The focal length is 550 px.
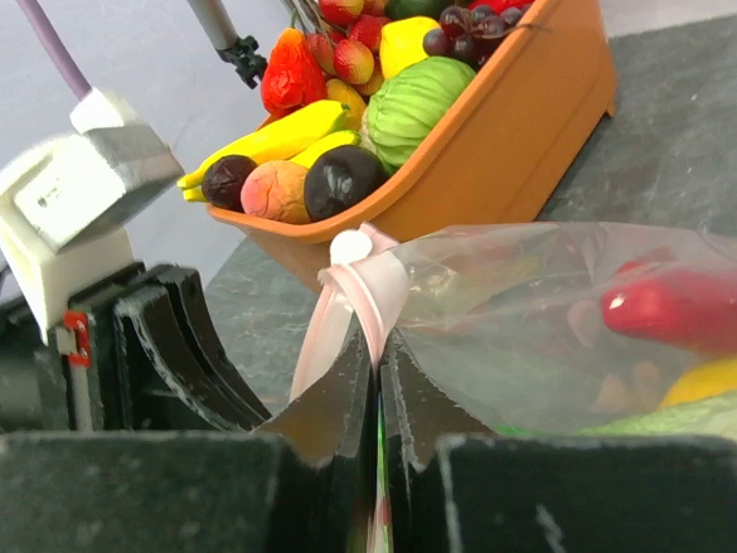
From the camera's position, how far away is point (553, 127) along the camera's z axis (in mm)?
449

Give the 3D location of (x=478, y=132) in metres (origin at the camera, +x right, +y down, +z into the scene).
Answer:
(0.078, -0.102, 0.385)

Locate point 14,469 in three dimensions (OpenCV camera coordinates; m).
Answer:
(-0.022, 0.012, 0.033)

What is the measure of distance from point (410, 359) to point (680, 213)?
385mm

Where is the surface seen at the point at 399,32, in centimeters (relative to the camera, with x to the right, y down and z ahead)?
(2.8, -21.2, 47.0)

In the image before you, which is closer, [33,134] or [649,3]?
[649,3]

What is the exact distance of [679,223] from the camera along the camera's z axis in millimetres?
410

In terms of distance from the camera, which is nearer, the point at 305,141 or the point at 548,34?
the point at 548,34

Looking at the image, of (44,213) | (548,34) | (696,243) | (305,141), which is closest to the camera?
(44,213)

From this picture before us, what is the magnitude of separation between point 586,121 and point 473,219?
171 mm

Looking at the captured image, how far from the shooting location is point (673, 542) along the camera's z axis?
0.029 meters

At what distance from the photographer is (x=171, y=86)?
2.633ft

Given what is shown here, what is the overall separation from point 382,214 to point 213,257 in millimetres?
539

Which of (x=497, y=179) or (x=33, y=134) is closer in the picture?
(x=497, y=179)

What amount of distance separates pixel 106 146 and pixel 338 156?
0.672 feet

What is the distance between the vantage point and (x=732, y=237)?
37.7 centimetres

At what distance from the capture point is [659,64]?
21.26 inches

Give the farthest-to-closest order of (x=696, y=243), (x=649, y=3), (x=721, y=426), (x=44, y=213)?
1. (x=649, y=3)
2. (x=696, y=243)
3. (x=721, y=426)
4. (x=44, y=213)

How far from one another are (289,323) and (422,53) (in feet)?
1.049

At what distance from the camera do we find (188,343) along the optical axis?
226 mm

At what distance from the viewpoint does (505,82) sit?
389mm

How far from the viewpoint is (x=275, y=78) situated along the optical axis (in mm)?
472

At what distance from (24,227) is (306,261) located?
0.875 ft
